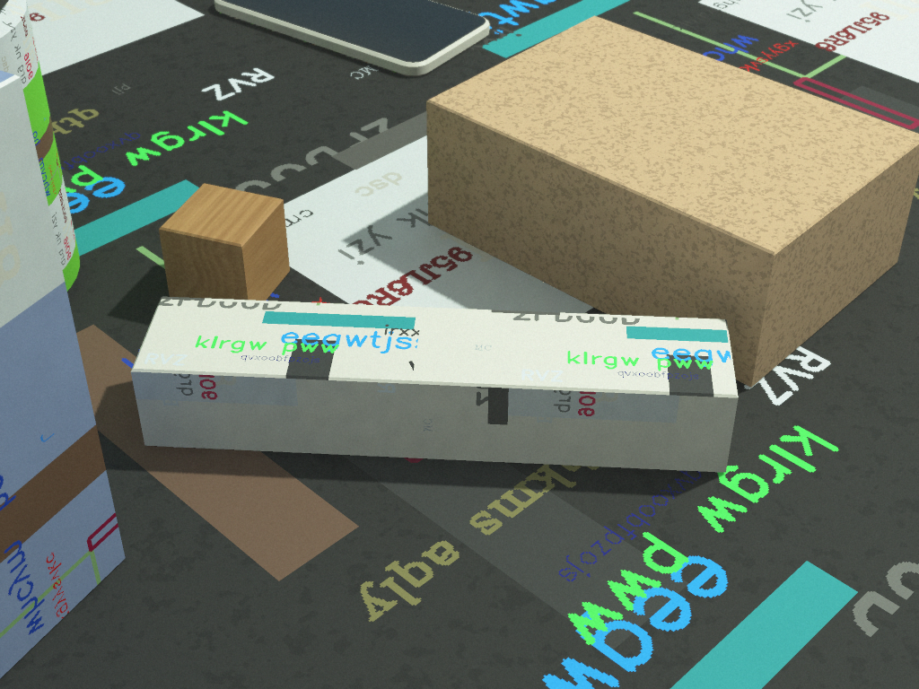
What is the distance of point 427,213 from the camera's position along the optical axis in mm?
616

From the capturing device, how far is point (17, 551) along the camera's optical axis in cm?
39.8

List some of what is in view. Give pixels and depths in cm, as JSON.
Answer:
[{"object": "cube", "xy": [225, 245], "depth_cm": 53.3}]

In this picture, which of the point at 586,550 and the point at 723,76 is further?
the point at 723,76

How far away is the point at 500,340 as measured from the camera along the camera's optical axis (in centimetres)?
48.4

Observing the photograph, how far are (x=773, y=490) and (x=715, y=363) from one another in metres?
0.049

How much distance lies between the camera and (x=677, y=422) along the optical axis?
469 mm

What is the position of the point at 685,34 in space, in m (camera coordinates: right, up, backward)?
(0.127, 0.175, -0.764)

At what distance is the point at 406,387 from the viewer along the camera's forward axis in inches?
18.38

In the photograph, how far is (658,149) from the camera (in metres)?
0.538

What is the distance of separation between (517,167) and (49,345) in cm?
23.1

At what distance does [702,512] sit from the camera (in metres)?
0.467

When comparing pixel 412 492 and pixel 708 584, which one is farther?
pixel 412 492

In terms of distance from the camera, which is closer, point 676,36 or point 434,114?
point 434,114

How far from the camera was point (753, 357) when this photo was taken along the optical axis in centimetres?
51.0

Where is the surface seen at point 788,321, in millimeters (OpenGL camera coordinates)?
(126, 9, -518)

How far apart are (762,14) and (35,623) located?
1.812 ft

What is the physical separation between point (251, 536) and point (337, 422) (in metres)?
0.051
